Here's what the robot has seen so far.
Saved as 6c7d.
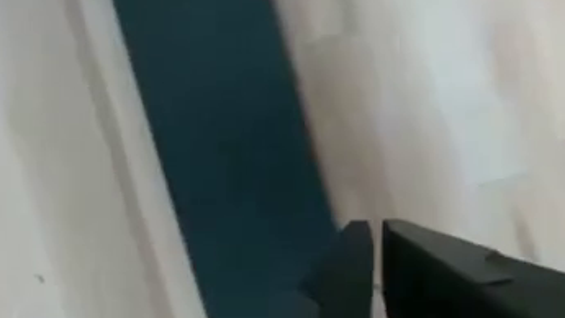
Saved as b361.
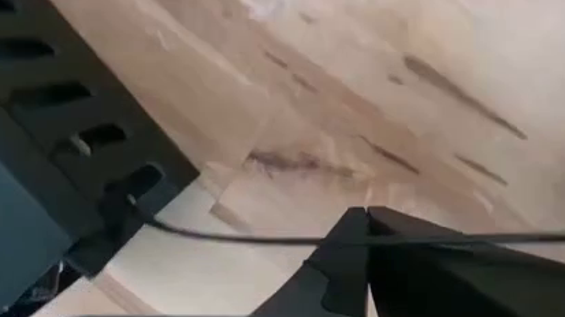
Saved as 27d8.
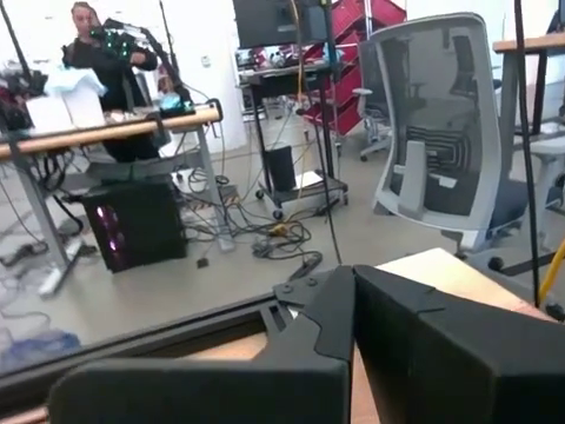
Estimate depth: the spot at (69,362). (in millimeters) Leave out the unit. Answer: 279
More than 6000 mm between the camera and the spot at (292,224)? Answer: Nope.
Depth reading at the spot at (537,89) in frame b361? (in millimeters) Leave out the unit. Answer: 102
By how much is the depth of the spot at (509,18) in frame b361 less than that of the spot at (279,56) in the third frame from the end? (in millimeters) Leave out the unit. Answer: 115
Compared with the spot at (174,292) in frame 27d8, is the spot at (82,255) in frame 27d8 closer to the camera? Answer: Nope.
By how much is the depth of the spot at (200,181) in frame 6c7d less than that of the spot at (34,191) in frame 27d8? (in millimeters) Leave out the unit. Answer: 2089
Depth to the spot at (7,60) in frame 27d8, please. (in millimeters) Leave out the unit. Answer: 3798
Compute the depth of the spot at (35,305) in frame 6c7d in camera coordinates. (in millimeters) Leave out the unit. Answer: 231
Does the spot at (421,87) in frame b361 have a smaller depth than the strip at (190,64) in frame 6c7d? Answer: Yep.
